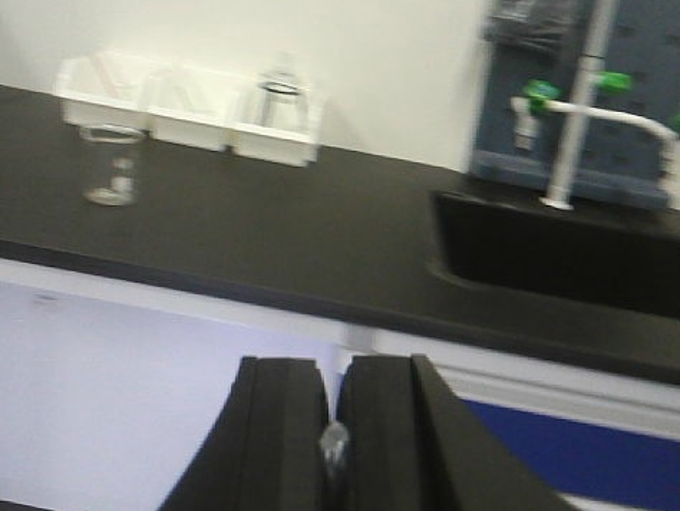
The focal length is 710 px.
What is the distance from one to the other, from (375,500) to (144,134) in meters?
1.28

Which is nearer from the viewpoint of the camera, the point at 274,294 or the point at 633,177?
the point at 274,294

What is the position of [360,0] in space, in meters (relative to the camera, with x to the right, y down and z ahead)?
(0.040, -0.496, 1.354)

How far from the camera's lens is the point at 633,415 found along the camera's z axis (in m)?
0.83

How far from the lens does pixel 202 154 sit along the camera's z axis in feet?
4.13

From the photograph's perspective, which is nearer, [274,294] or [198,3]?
[274,294]

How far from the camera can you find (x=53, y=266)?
80.7 cm

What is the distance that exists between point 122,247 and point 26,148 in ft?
1.32

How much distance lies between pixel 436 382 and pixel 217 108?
139.8 centimetres

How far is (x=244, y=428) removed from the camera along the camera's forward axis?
100mm

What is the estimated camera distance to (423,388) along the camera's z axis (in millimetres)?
110

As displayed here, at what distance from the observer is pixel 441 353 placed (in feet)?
2.66

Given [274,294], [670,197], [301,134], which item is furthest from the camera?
[670,197]

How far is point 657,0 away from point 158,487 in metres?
1.30

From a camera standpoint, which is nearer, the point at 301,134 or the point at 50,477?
the point at 301,134

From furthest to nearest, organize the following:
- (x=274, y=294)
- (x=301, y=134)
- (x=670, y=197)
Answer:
1. (x=670, y=197)
2. (x=301, y=134)
3. (x=274, y=294)

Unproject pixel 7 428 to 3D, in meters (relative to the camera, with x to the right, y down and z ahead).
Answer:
(-0.623, 0.324, 1.351)

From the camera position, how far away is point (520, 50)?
133.1 centimetres

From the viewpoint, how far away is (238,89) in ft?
4.69

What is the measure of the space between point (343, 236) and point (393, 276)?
127 mm

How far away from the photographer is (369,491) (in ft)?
0.30

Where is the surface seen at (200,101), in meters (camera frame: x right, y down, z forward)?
(-0.289, -0.319, 1.443)

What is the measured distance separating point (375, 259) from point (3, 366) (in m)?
0.79
